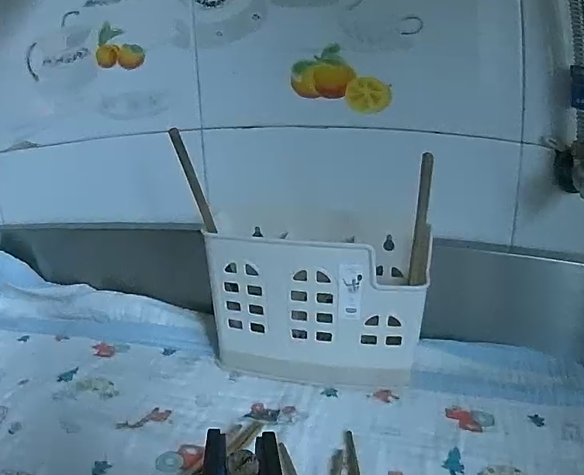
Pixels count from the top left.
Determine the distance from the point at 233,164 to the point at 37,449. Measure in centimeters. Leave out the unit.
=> 34.4
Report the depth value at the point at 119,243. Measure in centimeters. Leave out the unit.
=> 54.6
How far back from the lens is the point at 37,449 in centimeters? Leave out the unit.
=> 32.9
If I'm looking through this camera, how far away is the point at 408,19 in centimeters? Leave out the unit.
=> 42.2
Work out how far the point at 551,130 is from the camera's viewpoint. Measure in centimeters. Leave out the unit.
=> 42.1
